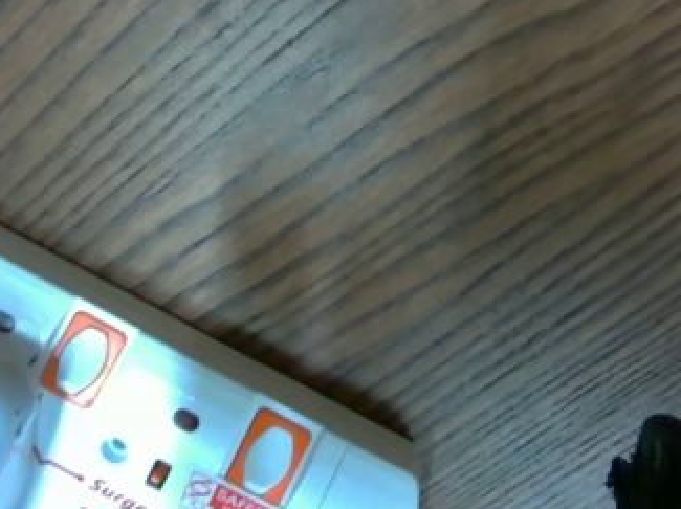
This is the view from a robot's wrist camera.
- Should the end effector go left or right so it's aligned with the white power strip? Reply in plain English.
- Relative to the end effector, the white power strip falls on the left.
- How far the fingers are from the orange switch @ (277, 440)? A rough figure will do. Reply in plain English.
- Distance from the claw tips to the orange switch @ (277, 440) is estimated at 0.08m.
- Teleop check — nudging the hand 0.03m forward, would it still be short of the white power strip? Return a boolean.
- True
- My hand camera: how far up or down to the white power strip from my aim? A rough figure will do. Reply in plain English.
- To line the gripper up with the white power strip in its own frame, it must move 0.06m down.
